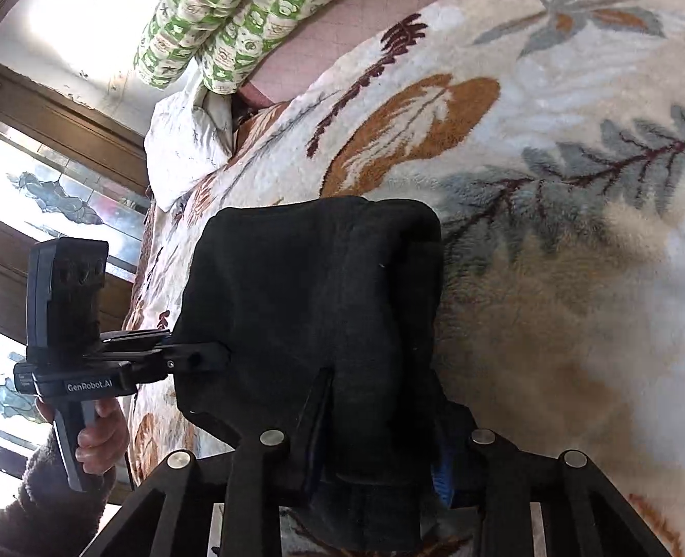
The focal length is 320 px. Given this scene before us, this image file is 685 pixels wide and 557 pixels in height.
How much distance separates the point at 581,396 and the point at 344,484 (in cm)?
8.6

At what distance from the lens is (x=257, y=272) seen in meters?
0.156

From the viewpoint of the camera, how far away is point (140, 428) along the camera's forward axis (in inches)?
15.66

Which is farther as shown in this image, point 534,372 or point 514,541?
point 534,372

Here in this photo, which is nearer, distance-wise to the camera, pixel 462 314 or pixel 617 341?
pixel 617 341

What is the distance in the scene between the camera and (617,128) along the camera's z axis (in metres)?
0.091

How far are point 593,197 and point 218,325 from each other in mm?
198

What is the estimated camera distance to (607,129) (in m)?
0.096

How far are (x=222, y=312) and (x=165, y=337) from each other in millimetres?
96

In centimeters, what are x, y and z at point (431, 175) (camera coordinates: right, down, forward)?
(4.9, -5.8, 16.7)

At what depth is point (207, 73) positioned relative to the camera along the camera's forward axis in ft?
1.367

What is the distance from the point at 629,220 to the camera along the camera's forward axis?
0.264 feet

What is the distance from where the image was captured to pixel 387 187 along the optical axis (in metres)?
0.191

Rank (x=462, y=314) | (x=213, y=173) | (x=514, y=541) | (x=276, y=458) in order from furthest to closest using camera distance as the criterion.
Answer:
(x=213, y=173) → (x=462, y=314) → (x=276, y=458) → (x=514, y=541)

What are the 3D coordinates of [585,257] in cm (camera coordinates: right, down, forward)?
(8.9, -0.9, 9.2)

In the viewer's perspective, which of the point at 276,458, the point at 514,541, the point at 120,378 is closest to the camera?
the point at 514,541

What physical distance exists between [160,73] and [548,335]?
564 mm

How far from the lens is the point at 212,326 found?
17.7 centimetres

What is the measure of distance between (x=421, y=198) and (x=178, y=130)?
589 mm

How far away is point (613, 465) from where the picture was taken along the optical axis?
58 millimetres

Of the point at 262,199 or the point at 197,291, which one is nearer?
the point at 197,291

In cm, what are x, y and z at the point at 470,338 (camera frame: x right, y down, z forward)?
(5.1, 2.4, 11.7)

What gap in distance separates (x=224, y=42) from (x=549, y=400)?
525 millimetres
